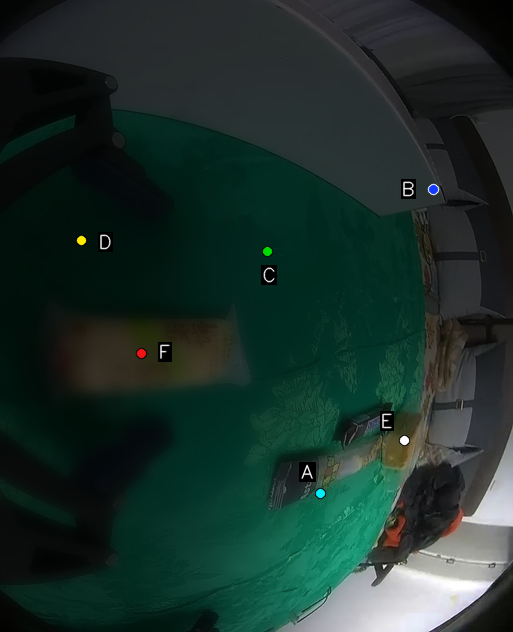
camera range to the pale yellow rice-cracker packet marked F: 93 mm
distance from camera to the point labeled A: 195 mm
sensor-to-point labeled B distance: 171 mm
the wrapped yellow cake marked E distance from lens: 251 mm
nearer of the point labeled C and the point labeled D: The point labeled D
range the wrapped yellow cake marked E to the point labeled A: 154 mm
